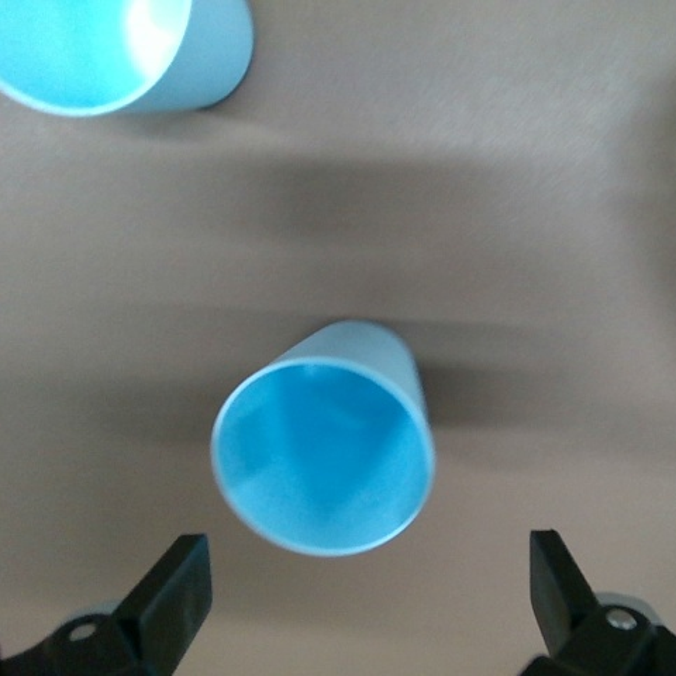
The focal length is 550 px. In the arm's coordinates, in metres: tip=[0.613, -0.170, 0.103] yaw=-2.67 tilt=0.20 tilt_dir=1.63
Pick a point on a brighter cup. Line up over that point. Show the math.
Brighter cup: pixel (323, 448)
Where the gripper would land: (400, 397)
Offset right in the image ≈ -0.035 m
Offset up in the image ≈ -0.016 m
Image right, in the arm's axes = (cos(yaw), sin(yaw)) = (cos(-2.67), sin(-2.67)) = (-0.891, -0.454)
Image up, in the arm's axes = (-sin(yaw), cos(yaw)) = (0.454, -0.891)
Move = offset right × image right + offset up × image up = -0.035 × (-0.891, -0.454) + (-0.016) × (0.454, -0.891) = (0.024, 0.030) m
Goal = tip + move = (0.613, -0.170) + (0.024, 0.030) = (0.637, -0.140) m
Length of the move = √(0.024² + 0.030²) = 0.038 m
Lined up already (within 0.02 m)? 0.038 ≥ 0.02, so no
